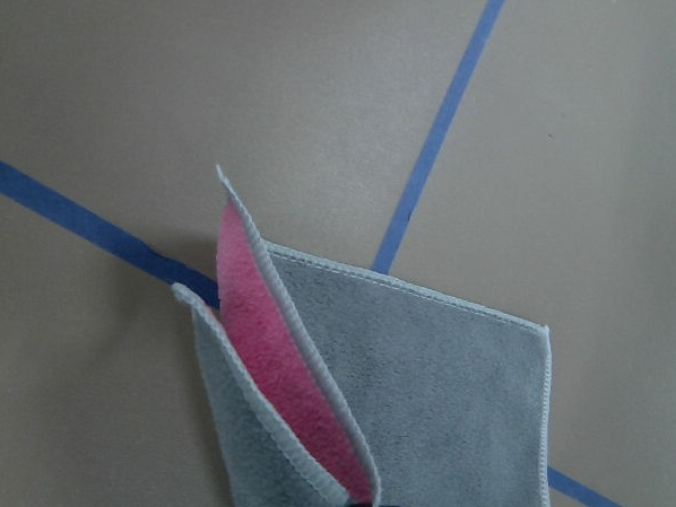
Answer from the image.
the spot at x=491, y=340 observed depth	28.8 cm.
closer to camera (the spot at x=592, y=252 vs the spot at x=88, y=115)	The spot at x=88, y=115.
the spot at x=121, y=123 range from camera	20.9 cm.
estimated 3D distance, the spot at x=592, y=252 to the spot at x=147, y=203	27.3 cm.
